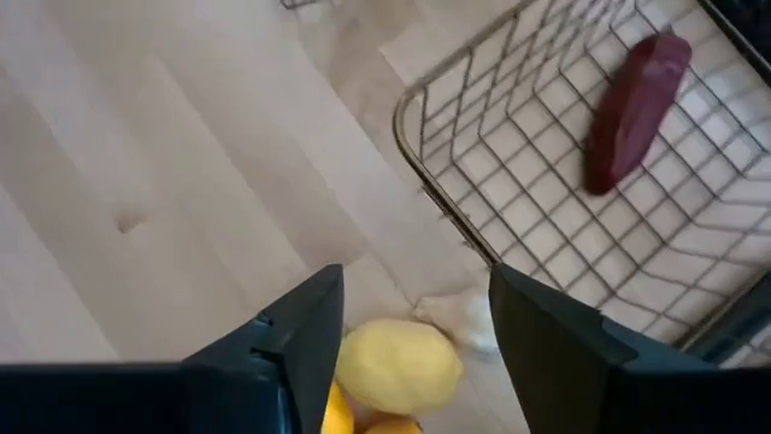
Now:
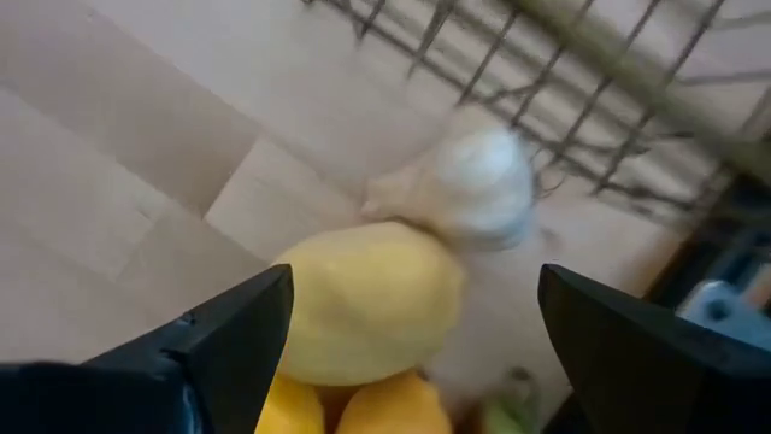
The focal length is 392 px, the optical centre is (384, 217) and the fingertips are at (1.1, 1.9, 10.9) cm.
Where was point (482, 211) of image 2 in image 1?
[483, 335]
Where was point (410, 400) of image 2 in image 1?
out of view
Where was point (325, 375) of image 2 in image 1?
[371, 398]
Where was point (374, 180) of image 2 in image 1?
[425, 298]
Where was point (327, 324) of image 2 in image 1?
[384, 369]
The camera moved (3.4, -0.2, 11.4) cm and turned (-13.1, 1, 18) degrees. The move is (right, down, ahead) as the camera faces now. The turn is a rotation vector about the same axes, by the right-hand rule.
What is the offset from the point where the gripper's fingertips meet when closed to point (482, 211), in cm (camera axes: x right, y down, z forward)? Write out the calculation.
Match in image 1: (483, 335)
Lens distortion: small
Without the rotation = (483, 335) rotated by (13.1, -1, -18) degrees = (490, 210)
Shift in x = 490 − 482 = 8 px, too small to triangulate
Depth ≈ 13.0 cm
Right of the camera = (x − centre x) × depth / focal length = (482 − 384) × 13.0 / 392 = 3.2 cm
Down from the camera = (y − centre y) × depth / focal length = (211 − 217) × 13.0 / 392 = -0.2 cm
From the fingertips = (right, down, depth) − fingertips = (3.2, -0.2, 13.0) − (1.1, 1.9, 10.9) = (2.1, -2.1, 2.1) cm
Is that point where the fingertips would close? no
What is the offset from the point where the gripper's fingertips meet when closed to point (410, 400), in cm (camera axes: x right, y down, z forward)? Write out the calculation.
Match in image 1: out of view, so can't triangulate
Depth ≈ 15.7 cm
Right of the camera = (x − centre x) × depth / focal length = (410 − 384) × 15.7 / 392 = 1.0 cm
Down from the camera = (y − centre y) × depth / focal length = (400 − 217) × 15.7 / 392 = 7.3 cm
From the fingertips = (right, down, depth) − fingertips = (1.0, 7.3, 15.7) − (1.1, 1.9, 10.9) = (-0.1, 5.4, 4.8) cm
Is that point where the fingertips would close? no
